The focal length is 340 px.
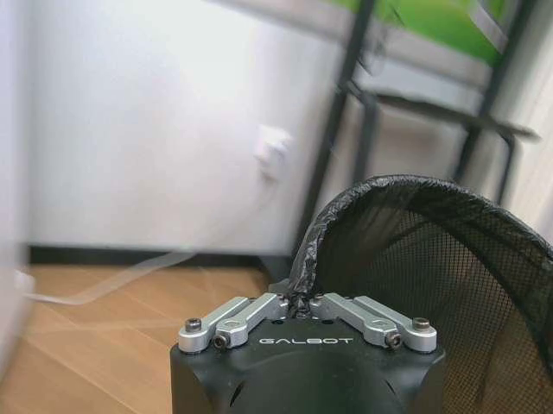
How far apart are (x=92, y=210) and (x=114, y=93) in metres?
0.292

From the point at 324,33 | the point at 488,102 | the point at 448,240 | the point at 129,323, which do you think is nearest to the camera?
the point at 448,240

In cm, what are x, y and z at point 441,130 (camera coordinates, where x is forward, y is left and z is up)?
(114.4, -55.2, 27.5)

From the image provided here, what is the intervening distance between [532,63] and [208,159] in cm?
100.1

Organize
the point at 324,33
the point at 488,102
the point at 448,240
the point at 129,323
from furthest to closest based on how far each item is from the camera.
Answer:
the point at 488,102
the point at 324,33
the point at 129,323
the point at 448,240

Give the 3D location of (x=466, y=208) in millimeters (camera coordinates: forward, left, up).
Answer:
(251, -140, 3)

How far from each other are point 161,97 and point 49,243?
0.456 meters

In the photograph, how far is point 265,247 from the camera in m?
1.067

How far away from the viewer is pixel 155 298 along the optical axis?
83.2cm

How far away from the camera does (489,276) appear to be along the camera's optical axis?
0.845 ft

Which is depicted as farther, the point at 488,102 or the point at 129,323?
the point at 488,102

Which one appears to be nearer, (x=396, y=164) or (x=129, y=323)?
(x=129, y=323)

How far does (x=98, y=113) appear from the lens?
30.28 inches

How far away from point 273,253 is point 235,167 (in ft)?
0.922

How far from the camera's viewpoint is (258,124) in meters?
0.912

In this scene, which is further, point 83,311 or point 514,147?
point 514,147

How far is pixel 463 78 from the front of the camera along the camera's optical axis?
1.093m

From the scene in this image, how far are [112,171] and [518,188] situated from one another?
1.293m

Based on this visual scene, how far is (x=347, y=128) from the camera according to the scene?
1.009 m

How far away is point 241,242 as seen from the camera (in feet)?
3.386

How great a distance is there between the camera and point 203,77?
2.686 ft

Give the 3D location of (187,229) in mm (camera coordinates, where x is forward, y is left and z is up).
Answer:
(954, 252, -50)

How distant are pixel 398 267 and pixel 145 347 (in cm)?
59.8
